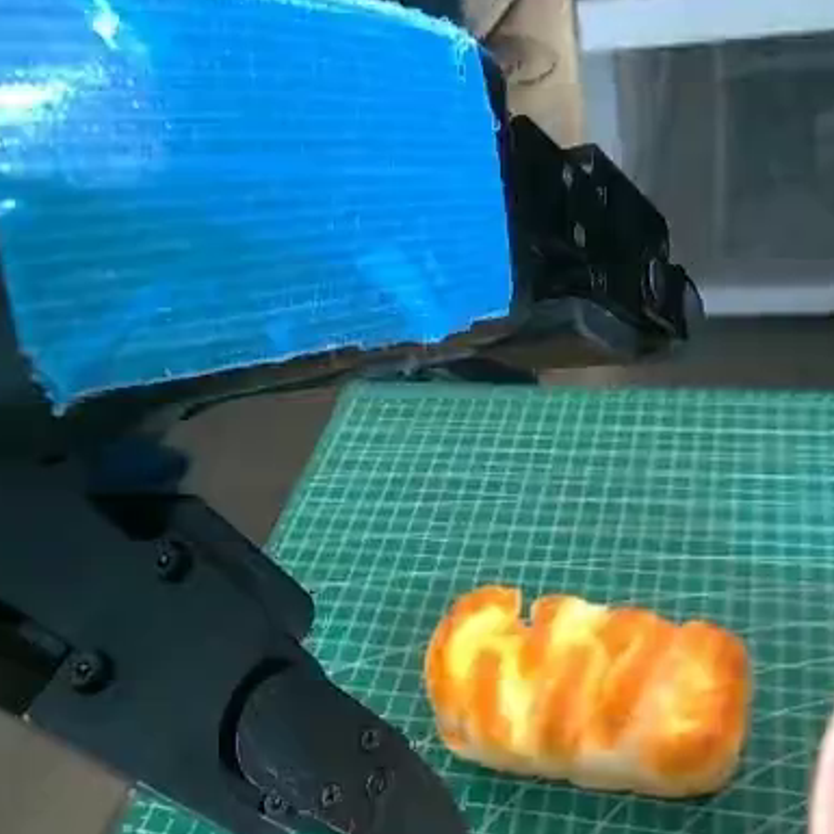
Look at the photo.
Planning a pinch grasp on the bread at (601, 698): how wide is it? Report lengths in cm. approx. 6.0 centimeters
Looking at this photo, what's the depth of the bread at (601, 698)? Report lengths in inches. approx. 10.8 inches
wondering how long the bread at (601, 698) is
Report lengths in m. approx. 0.110 meters
